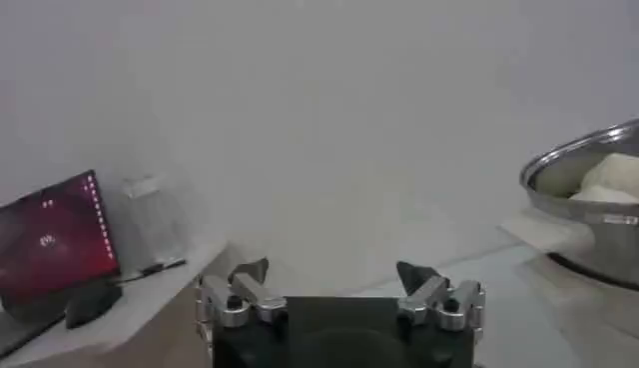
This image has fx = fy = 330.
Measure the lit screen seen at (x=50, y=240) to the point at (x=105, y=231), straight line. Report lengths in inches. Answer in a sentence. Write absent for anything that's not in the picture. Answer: The Euclidean distance from the lit screen seen at (x=50, y=240) to the point at (x=105, y=231) measures 6.1 in.
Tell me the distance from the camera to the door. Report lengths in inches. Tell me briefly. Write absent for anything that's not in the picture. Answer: absent
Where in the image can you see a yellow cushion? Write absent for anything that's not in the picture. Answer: absent
